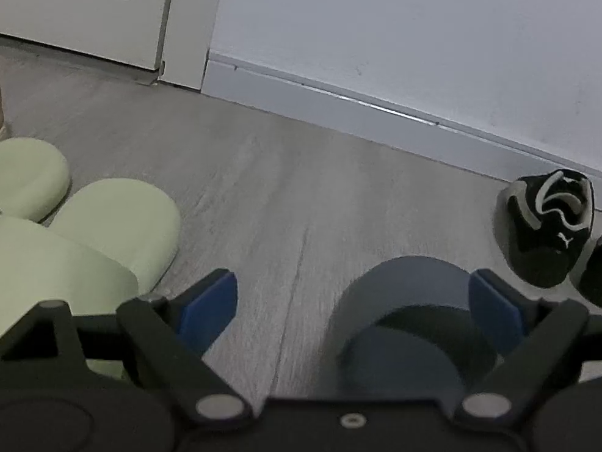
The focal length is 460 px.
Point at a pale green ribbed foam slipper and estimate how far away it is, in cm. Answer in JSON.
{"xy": [63, 256], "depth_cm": 20.7}
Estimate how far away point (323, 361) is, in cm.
28.6
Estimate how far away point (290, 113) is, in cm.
61.3
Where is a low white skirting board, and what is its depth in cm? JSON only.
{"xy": [229, 79], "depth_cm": 59.4}
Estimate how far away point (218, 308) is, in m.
0.124
